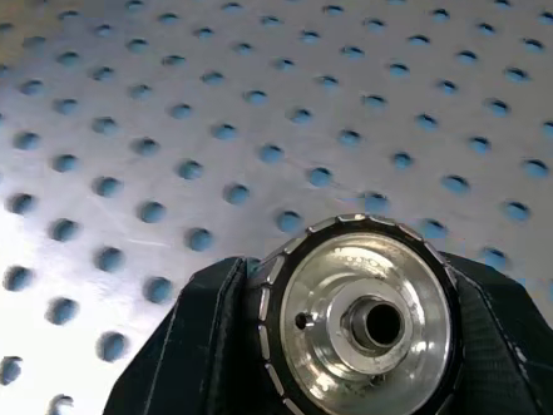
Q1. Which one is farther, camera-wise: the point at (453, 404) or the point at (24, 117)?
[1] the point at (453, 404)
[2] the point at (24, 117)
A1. [2] the point at (24, 117)

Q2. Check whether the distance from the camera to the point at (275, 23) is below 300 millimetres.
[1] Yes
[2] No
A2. [1] Yes

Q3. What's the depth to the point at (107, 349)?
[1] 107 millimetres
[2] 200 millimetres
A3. [1] 107 millimetres

